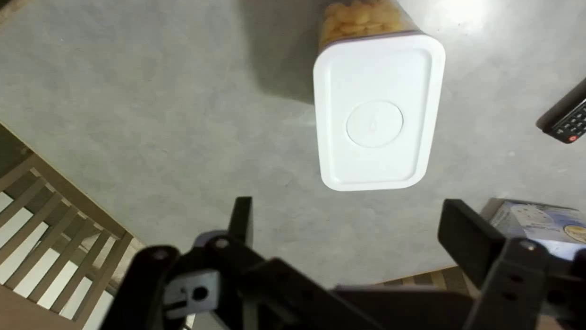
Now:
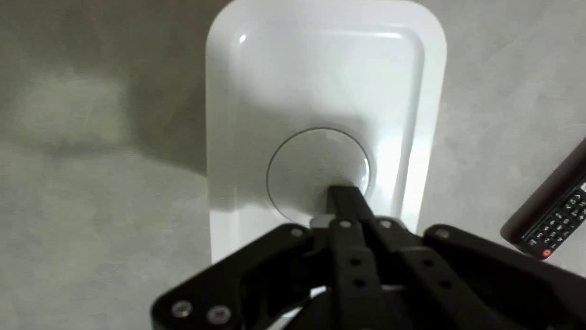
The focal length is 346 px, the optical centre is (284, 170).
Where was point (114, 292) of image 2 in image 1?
[253, 176]
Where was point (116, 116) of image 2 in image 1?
[245, 70]
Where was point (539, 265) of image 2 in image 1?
on the gripper
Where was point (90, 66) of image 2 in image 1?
[226, 41]
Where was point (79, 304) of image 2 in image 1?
[234, 183]
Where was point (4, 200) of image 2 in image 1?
[187, 127]
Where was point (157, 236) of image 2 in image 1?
[276, 141]
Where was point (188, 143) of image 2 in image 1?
[291, 82]
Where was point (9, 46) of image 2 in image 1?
[178, 35]
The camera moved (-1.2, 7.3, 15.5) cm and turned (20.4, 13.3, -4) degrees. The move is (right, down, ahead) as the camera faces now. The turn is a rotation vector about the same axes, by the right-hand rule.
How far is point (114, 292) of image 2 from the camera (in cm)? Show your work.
Match in image 1: (253, 176)
Lens distortion: small
Without the rotation = (253, 176) rotated by (-20.4, -13.3, 4) degrees = (157, 304)
Parallax in x = 157 - 114 = 43 px
Pixels from centre = 157 - 284 = -127 px
Depth = (focal length * move right - pixels from centre * move ahead) / parallax = (346 * (-1.2) - (-127) * 15.5) / 43 = (-415.2 - (-1968.5)) / 43 = 1553.3 / 43 = 36.1 cm
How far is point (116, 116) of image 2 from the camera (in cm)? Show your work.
Match in image 1: (245, 70)
Lens distortion: small
Without the rotation = (245, 70) rotated by (-20.4, -13.3, 4) degrees = (165, 189)
Parallax in y = 189 - 116 = 73 px
Pixels from centre = 189 - 170 = 19 px
Depth = (focal length * move down - pixels from centre * move ahead) / parallax = (346 * 7.3 - 19 * 15.5) / 73 = (2525.8 - 294.5) / 73 = 2231.3 / 73 = 30.6 cm
